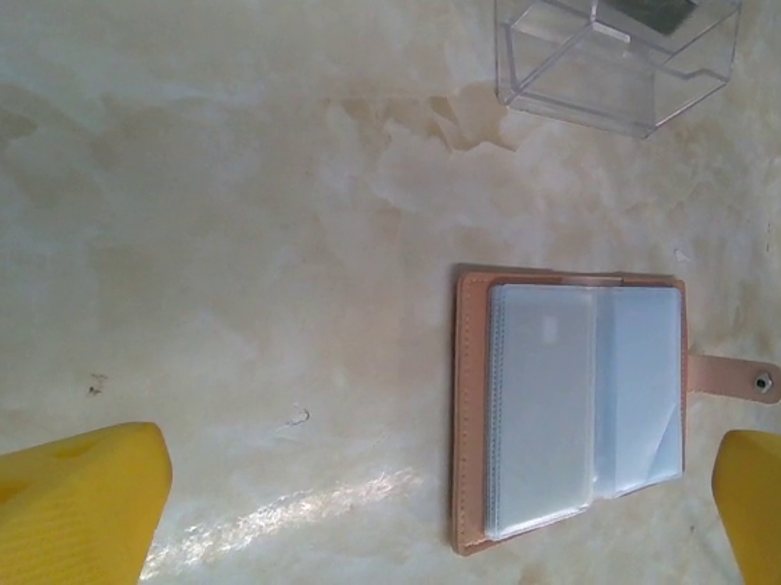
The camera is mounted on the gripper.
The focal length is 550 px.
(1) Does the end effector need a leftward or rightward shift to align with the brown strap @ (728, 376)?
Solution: right
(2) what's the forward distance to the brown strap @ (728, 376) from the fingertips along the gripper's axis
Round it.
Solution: 17 cm
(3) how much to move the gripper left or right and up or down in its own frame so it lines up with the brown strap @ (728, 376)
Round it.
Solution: right 16 cm, down 11 cm
